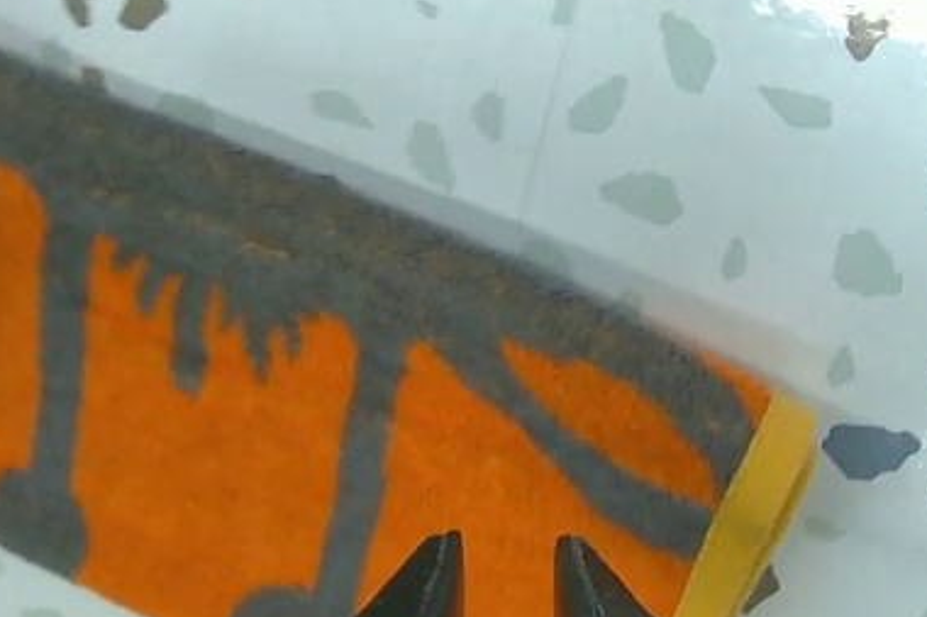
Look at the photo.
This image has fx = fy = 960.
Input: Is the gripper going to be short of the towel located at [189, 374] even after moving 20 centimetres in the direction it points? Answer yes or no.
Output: no
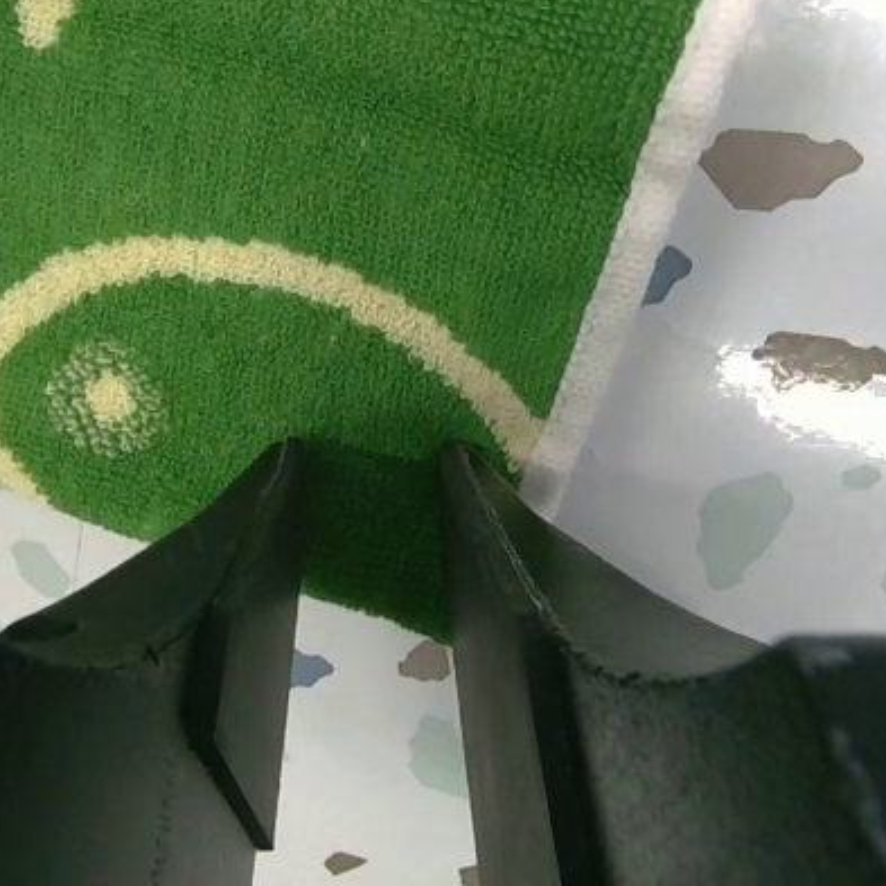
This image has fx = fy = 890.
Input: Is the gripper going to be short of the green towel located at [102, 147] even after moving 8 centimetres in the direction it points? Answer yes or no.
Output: no
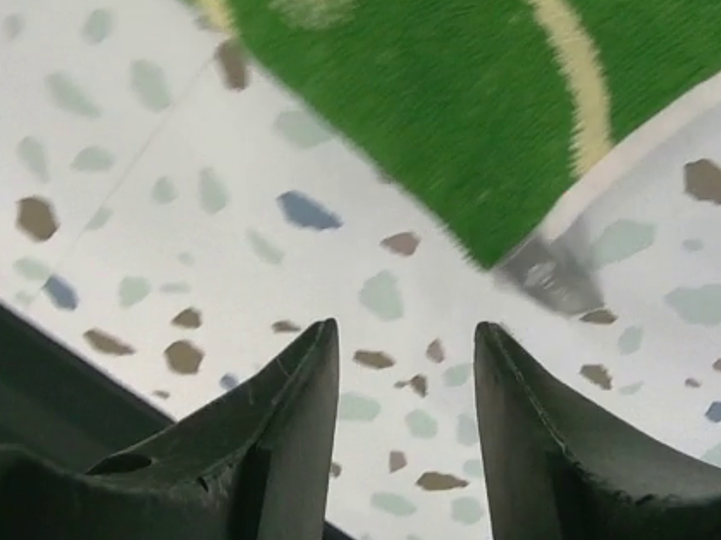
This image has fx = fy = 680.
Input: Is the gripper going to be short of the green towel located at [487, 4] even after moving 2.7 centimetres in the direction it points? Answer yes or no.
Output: yes
